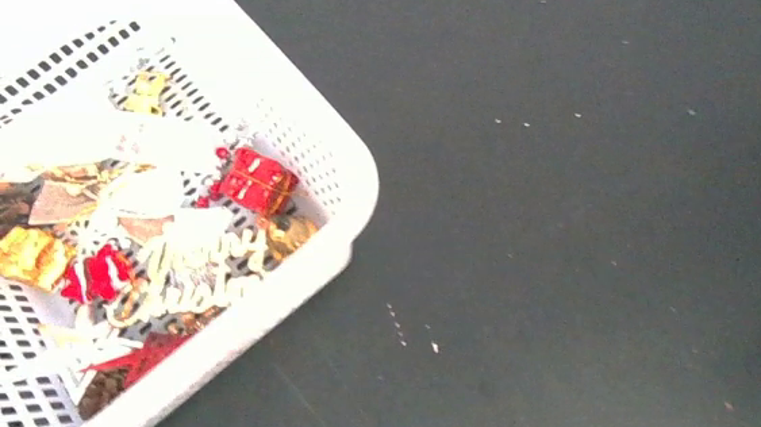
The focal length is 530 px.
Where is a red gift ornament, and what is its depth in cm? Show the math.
Position in the image: (257, 180)
Opposite edges: (227, 167), (288, 197)
Span in the image = √((288 - 227)² + (197 - 167)²) = 68 px
Physical span ≈ 4.2 cm
Depth = focal length × physical span / span in the image = 530 × 4.2 / 68 = 32.7 cm
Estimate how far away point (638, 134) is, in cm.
35.9
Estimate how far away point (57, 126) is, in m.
0.398
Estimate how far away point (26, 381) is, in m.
0.321
